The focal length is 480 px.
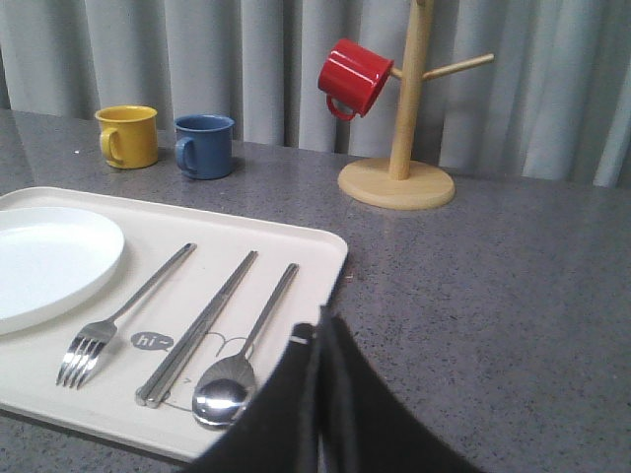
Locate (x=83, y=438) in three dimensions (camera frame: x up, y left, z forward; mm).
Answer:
(-122, 131, 280)

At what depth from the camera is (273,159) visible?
0.699 m

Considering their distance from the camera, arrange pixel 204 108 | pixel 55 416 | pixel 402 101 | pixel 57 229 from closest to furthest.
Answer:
1. pixel 55 416
2. pixel 57 229
3. pixel 402 101
4. pixel 204 108

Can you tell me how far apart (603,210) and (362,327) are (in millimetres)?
390

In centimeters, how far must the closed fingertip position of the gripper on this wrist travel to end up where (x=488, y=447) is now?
21.8

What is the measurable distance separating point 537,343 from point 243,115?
0.558 metres

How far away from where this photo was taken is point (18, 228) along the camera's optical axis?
0.470 metres

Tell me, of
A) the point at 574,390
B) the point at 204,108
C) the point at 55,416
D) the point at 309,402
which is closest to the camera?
the point at 309,402

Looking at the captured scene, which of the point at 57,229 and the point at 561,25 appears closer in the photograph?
the point at 57,229

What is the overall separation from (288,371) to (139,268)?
0.371 meters

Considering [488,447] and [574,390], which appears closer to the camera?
[488,447]

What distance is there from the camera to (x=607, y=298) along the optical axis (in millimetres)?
424

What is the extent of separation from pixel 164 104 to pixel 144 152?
180 mm

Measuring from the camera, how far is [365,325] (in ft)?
1.237

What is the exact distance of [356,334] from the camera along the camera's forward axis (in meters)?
0.367

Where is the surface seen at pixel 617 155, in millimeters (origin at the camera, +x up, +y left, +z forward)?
(92, -399, 641)

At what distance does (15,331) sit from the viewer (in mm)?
352

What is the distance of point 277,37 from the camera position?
2.344 ft

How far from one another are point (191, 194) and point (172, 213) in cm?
6.6

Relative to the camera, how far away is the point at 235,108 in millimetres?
785

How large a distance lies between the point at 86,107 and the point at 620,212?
0.816 m

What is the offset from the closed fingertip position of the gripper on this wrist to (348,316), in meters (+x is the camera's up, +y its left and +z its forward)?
(-0.041, -0.026, 0.270)

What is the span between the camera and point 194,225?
1.660ft

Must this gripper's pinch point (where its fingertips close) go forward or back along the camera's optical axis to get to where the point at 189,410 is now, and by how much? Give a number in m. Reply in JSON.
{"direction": "forward", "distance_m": 0.183}

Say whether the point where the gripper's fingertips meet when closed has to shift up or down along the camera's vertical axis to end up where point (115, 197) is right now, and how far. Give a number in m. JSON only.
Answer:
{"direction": "up", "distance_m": 0.062}

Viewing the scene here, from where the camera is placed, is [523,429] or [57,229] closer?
[523,429]

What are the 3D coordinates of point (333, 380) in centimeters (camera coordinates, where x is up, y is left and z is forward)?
(-2.8, -0.4, 8.6)
